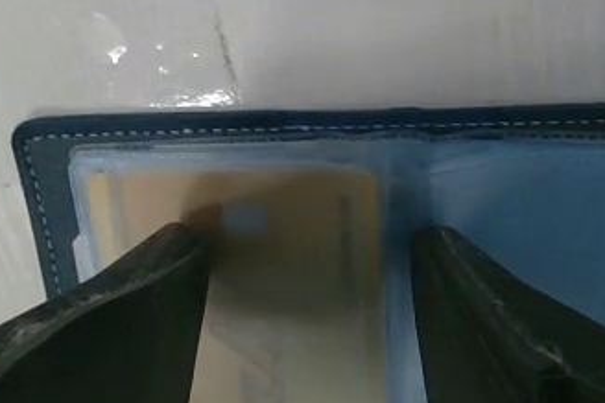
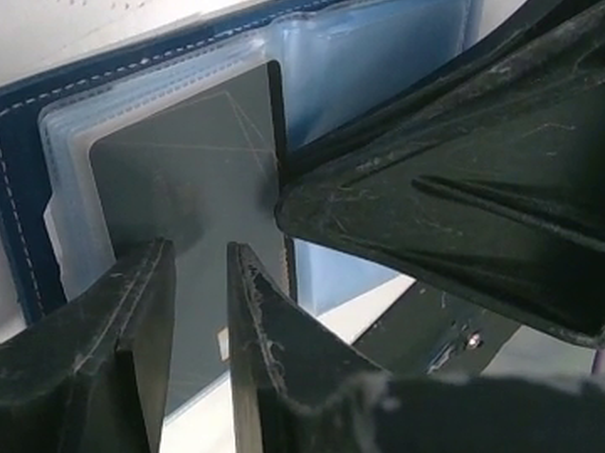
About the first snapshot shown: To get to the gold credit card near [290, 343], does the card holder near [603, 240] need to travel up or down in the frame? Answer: down
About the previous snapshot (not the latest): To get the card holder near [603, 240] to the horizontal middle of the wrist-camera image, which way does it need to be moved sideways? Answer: left
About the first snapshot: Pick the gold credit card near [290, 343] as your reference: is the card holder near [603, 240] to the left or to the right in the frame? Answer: right
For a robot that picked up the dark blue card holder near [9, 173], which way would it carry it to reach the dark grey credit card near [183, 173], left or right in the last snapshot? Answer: right
